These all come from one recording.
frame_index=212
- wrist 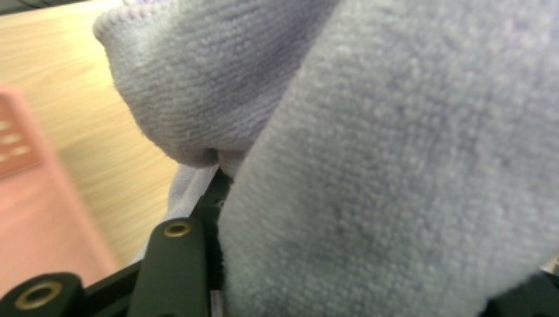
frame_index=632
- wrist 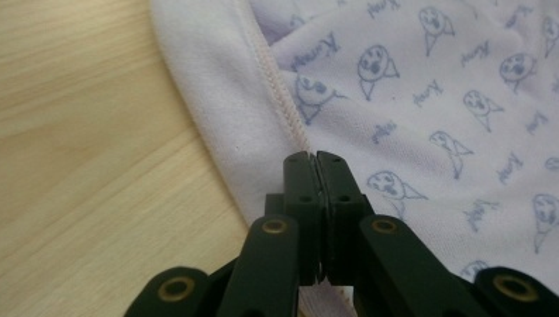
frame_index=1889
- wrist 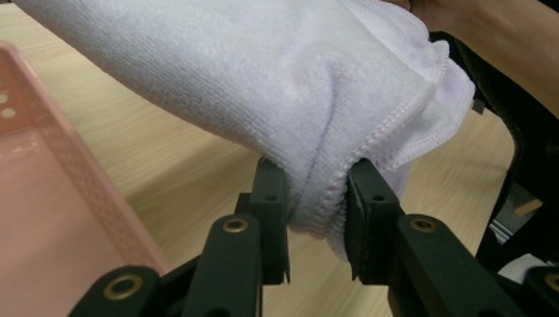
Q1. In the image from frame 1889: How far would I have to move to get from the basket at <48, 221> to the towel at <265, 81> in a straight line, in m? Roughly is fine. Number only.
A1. 0.24

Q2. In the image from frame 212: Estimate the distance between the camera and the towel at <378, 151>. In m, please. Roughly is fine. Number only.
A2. 0.05

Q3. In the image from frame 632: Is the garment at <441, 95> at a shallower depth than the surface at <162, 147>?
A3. no

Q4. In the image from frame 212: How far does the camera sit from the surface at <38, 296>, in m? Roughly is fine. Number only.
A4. 0.06

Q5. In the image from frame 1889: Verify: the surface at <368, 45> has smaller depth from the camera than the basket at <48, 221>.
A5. yes

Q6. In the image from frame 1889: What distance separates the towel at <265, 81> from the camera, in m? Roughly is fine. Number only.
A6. 0.09

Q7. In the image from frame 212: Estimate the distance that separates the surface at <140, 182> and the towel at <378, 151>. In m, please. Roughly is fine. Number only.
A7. 0.27

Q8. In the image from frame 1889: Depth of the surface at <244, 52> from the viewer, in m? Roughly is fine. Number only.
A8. 0.09

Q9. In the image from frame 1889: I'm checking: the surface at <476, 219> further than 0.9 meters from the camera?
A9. no

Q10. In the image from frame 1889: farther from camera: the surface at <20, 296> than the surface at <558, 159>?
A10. no

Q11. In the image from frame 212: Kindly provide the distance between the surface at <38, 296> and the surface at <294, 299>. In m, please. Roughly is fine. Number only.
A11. 0.05

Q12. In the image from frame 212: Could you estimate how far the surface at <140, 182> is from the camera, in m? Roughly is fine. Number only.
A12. 0.28

